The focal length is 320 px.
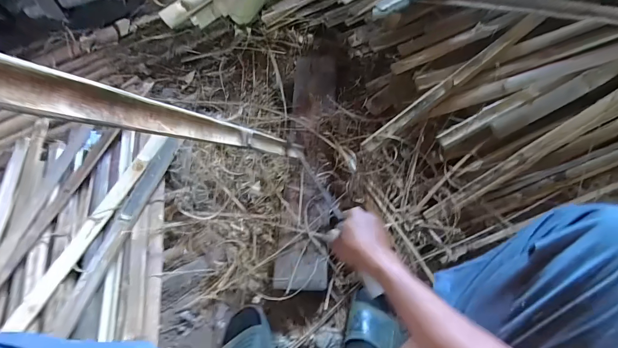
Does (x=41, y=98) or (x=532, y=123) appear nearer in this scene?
(x=41, y=98)

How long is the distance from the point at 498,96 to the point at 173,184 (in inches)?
33.30

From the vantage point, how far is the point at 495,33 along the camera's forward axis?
772mm

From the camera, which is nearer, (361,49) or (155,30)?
(361,49)

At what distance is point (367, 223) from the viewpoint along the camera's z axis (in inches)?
20.33

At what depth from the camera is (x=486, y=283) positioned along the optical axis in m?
0.440

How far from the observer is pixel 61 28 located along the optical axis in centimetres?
115.2

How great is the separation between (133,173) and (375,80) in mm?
726

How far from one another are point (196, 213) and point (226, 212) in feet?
0.271

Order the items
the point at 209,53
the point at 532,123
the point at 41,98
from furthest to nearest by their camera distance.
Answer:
the point at 209,53 > the point at 532,123 > the point at 41,98

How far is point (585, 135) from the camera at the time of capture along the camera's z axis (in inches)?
27.96

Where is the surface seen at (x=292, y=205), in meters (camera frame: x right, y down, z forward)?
(-0.041, 0.078, 0.800)

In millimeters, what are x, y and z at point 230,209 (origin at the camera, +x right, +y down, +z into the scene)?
(-205, 93, 835)

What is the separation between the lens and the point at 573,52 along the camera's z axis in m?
0.726

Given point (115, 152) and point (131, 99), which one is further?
point (115, 152)

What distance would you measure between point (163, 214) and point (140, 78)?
1.691 ft

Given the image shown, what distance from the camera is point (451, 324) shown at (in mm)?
362

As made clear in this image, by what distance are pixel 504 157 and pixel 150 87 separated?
3.304 feet

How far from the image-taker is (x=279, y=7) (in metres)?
1.091

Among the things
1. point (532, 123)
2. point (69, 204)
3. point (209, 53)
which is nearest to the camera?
point (532, 123)

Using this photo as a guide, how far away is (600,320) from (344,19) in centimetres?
97.1

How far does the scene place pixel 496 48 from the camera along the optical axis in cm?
75.7

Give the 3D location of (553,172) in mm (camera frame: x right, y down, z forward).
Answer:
(552, -3, 726)
